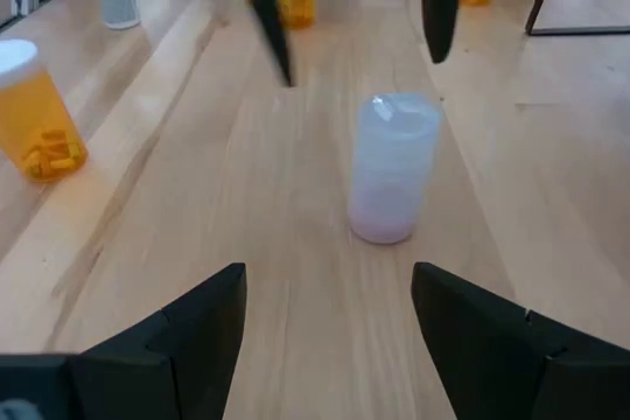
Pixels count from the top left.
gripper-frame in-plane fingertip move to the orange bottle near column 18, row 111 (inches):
5.9 to the left, 1.5 up
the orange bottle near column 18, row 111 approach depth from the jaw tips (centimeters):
9.8
